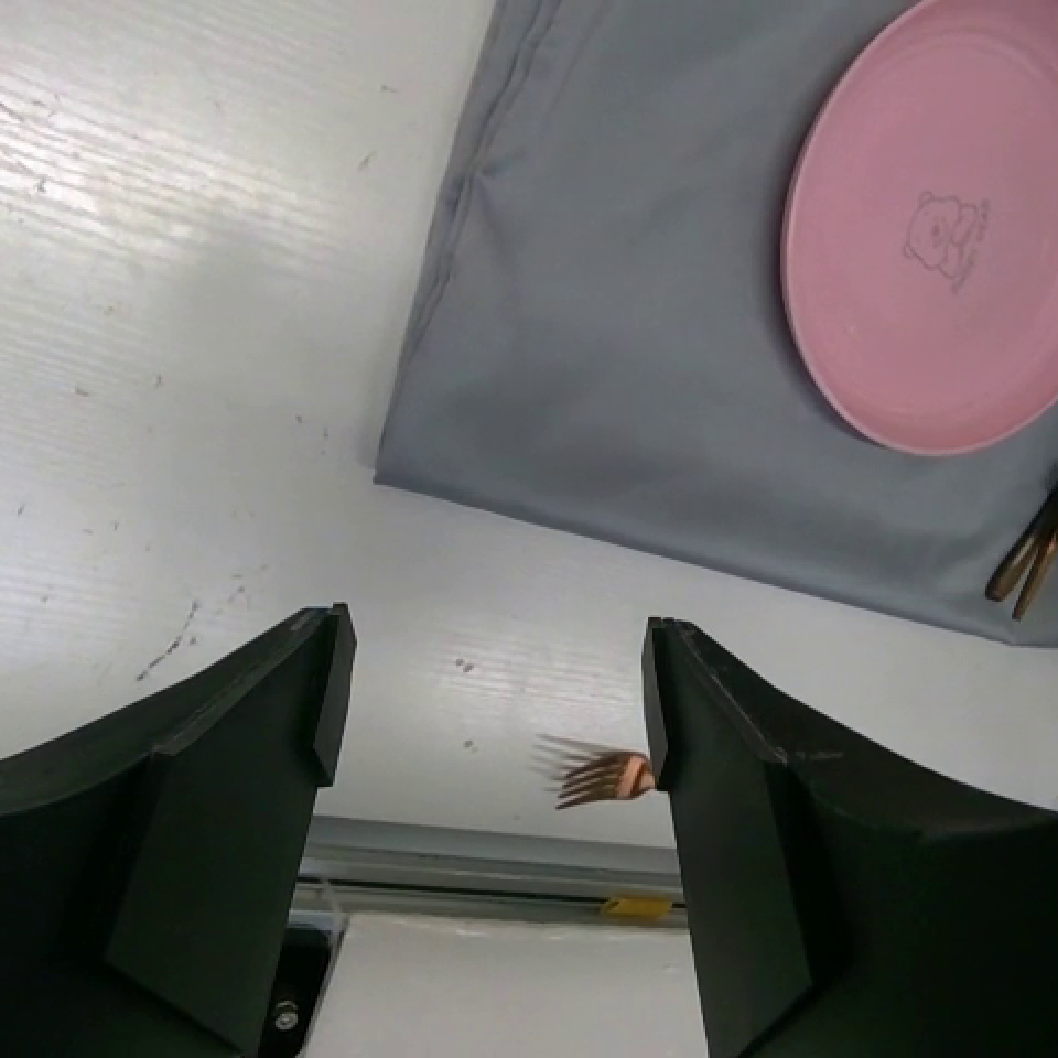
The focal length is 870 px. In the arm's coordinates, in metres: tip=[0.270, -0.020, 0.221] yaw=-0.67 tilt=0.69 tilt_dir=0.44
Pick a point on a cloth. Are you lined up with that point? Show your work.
Cloth: pixel (602, 384)
Where the gripper would land if lowered vertically: (331, 441)
Gap right in the picture ≈ 0.113 m
Gap up in the picture ≈ 0.019 m
Picture right, in the arm's axes = (cos(yaw), sin(yaw)) = (cos(-0.67), sin(-0.67)) = (0.784, -0.621)
Picture up, in the arm's axes = (-sin(yaw), cos(yaw)) = (0.621, 0.784)
Move = gap right × picture right + gap up × picture up = 0.113 × (0.784, -0.621) + 0.019 × (0.621, 0.784) = (0.100, -0.055) m
New position = tip + move = (0.270, -0.020) + (0.100, -0.055) = (0.370, -0.075) m
Distance to move = √(0.100² + (-0.055)²) = 0.114 m
Lined up (within 0.02 m)? 0.114 ≥ 0.02, so no
